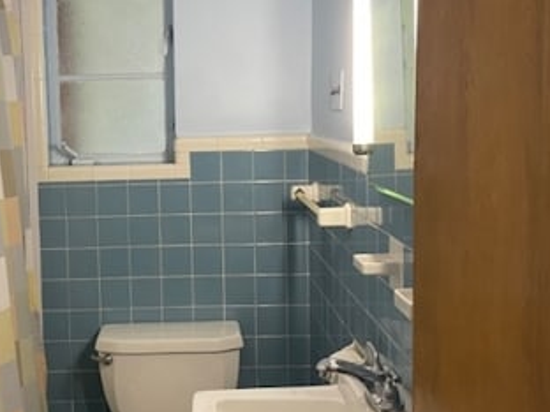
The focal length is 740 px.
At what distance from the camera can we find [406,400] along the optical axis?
1526 mm

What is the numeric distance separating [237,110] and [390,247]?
1183 millimetres

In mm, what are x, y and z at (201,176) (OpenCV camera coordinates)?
(-262, -104, 2615)

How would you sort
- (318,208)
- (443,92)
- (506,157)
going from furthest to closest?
1. (318,208)
2. (443,92)
3. (506,157)

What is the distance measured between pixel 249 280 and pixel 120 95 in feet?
2.72

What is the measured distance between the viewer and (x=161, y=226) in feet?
8.57

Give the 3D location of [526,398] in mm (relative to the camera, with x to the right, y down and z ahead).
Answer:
(209, 163, 666)

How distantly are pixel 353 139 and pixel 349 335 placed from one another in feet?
1.72

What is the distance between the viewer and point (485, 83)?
73cm

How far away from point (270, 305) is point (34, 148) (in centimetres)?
101

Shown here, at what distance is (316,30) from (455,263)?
183 cm

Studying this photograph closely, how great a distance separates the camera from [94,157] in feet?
8.80

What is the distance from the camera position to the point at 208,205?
2622 millimetres

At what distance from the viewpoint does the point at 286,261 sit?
8.76 feet

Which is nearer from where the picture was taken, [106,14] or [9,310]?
[9,310]

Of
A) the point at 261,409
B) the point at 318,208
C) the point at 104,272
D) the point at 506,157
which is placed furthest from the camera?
the point at 104,272

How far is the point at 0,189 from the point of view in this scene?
6.69 feet

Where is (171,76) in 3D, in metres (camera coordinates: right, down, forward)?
(-0.38, -0.47, 2.66)

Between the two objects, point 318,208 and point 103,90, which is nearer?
point 318,208

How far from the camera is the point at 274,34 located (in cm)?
260

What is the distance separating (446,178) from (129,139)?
201cm

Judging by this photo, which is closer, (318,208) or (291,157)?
(318,208)

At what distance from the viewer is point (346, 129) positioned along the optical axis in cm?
206
